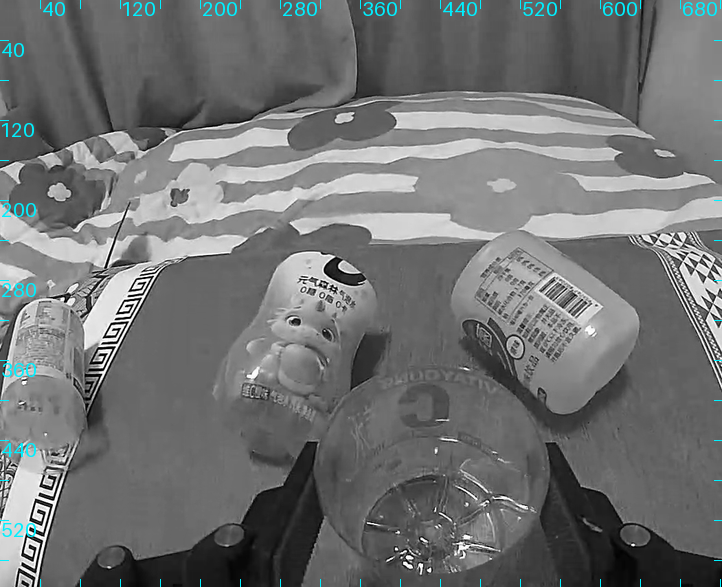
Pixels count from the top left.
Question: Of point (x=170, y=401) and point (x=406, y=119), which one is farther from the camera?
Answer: point (x=406, y=119)

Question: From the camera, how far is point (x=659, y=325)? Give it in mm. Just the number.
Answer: 208

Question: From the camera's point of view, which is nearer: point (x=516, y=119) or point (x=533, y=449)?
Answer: point (x=533, y=449)

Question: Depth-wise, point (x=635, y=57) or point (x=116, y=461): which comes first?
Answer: point (x=116, y=461)

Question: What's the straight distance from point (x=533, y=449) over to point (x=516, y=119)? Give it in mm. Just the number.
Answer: 971

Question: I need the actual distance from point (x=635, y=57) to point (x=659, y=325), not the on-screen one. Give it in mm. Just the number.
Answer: 1272

